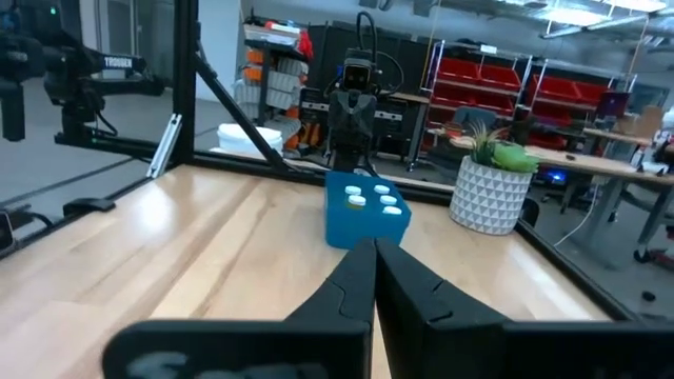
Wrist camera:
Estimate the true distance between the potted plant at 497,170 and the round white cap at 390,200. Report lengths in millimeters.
I'd say 217 millimeters.
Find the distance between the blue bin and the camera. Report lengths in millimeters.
485 millimeters.
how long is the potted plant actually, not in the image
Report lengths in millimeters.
Around 177 millimeters, longest side.
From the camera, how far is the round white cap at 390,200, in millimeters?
550 millimeters.
